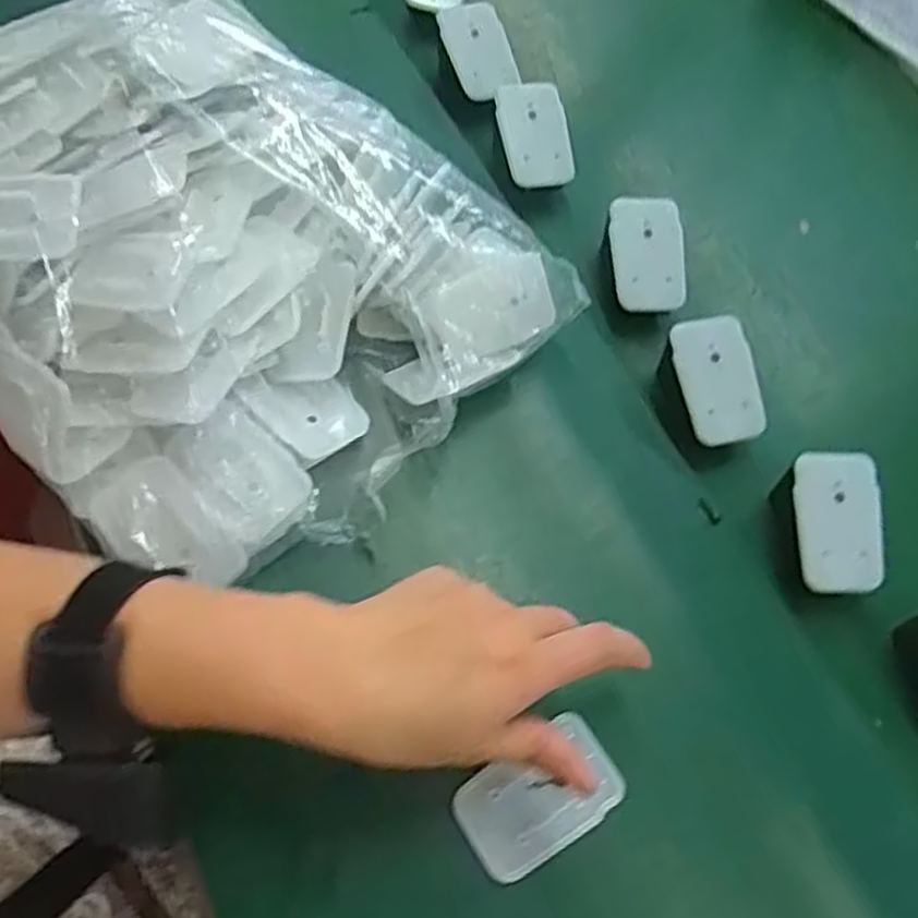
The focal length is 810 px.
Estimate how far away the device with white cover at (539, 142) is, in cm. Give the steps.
Endpoints: (524, 83), (545, 188)
True size ≈ 6.8 cm
Apparent size = √((545 − 524)² + (188 − 83)²) = 107 px
Depth = focal length × true size ÷ apparent size = 810 × 6.8 ÷ 107 = 51.5 cm
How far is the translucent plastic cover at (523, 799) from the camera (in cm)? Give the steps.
Endpoints: (470, 846), (606, 751)
True size ≈ 7.2 cm
Apparent size = √((606 − 470)² + (846 − 751)²) = 166 px
Depth = focal length × true size ÷ apparent size = 810 × 7.2 ÷ 166 = 35.1 cm
